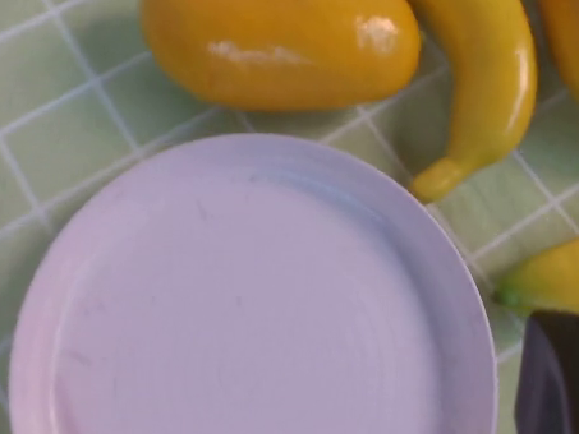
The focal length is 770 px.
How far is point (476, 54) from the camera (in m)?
0.324
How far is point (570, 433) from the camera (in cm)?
7.8
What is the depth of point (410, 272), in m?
0.328
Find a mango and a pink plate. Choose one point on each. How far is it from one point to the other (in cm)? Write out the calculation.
Mango: pixel (283, 28), depth ~ 30.9 cm
Pink plate: pixel (251, 322), depth ~ 32.1 cm
Difference across the image ~ 12.0 cm
Depth difference = 32.1 - 30.9 = 1.2 cm
Straight-line distance = sqrt(difference across the image**2 + depth difference**2) = sqrt(12.0**2 + 1.2**2) = 12.1 cm
